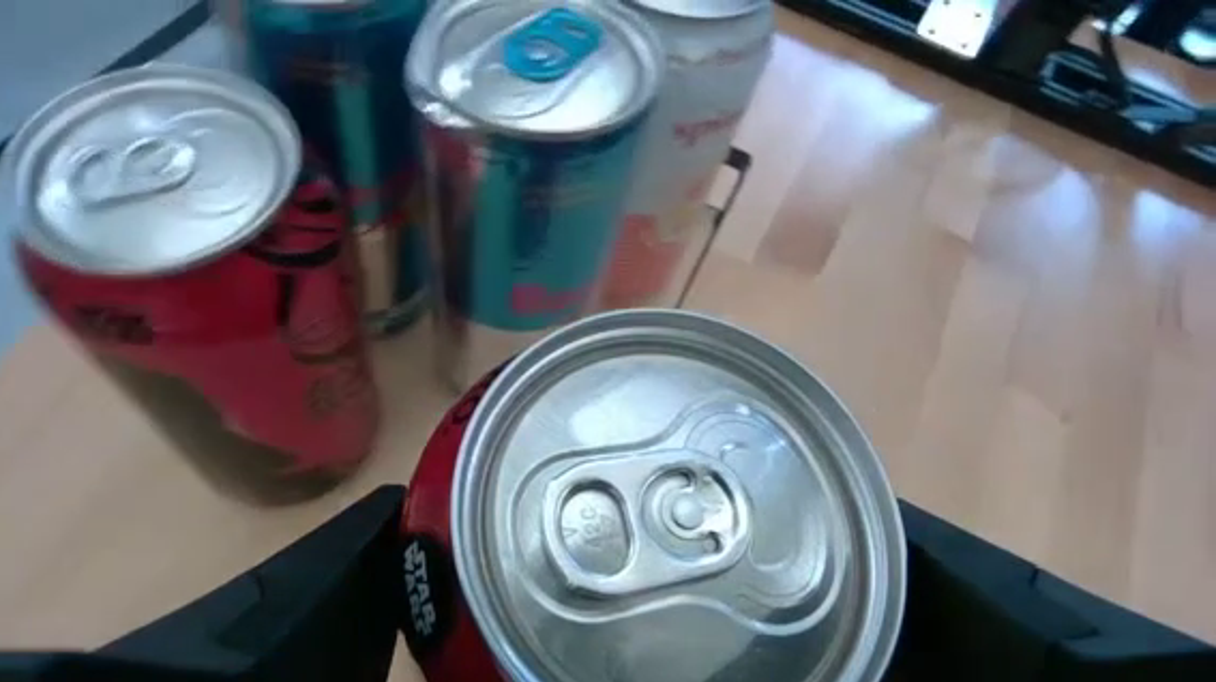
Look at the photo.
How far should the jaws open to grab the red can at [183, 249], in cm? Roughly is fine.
Close to 6 centimeters.
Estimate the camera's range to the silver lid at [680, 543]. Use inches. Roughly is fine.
Estimated at 3 inches.
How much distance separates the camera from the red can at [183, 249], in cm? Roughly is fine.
Approximately 13 centimeters.
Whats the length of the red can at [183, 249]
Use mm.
124 millimeters.
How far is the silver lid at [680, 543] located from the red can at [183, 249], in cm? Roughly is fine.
Roughly 10 centimeters.
